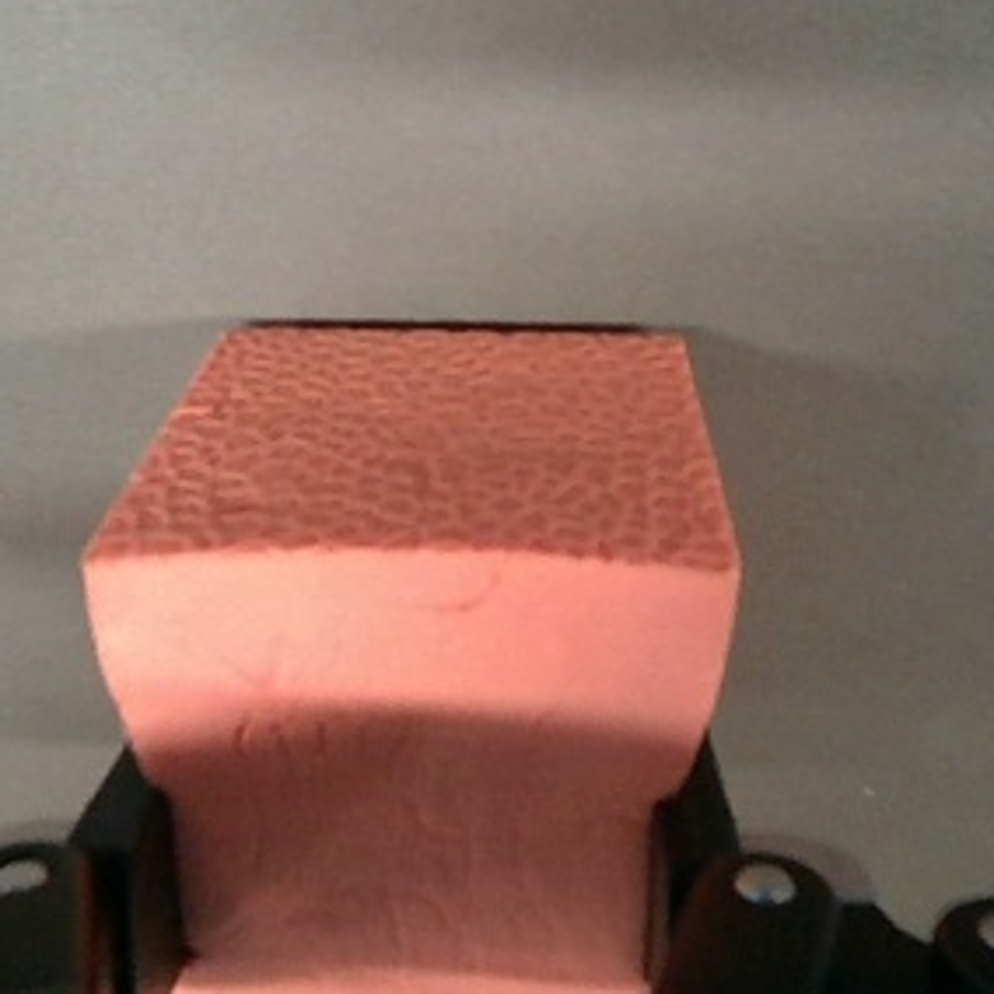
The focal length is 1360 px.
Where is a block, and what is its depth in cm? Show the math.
Location: (418, 575)
Edge pixels: (117, 696), (712, 712)
Size in the image = √((712 - 117)² + (712 - 696)²) = 595 px
Actual size ≈ 5.6 cm
Distance from the camera = focal length · actual size / size in the image = 1360 · 5.6 / 595 = 12.8 cm
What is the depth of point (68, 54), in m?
0.17
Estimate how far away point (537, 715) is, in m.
0.13
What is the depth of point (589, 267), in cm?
18.1
